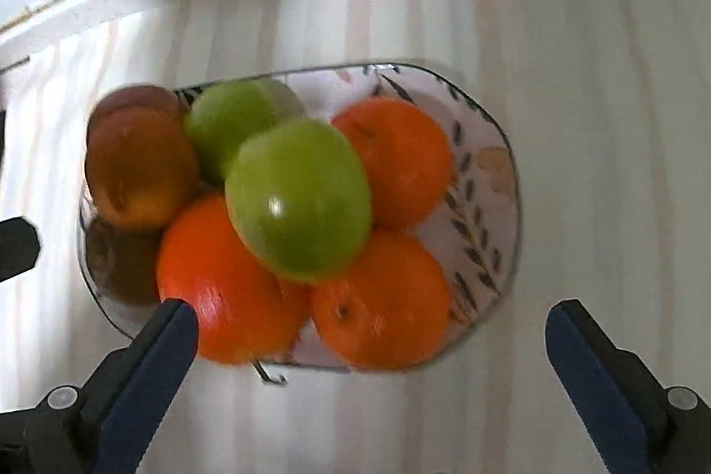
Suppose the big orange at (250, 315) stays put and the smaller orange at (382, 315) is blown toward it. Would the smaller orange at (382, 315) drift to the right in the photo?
no
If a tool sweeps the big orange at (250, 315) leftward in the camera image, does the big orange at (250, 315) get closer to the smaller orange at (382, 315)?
no
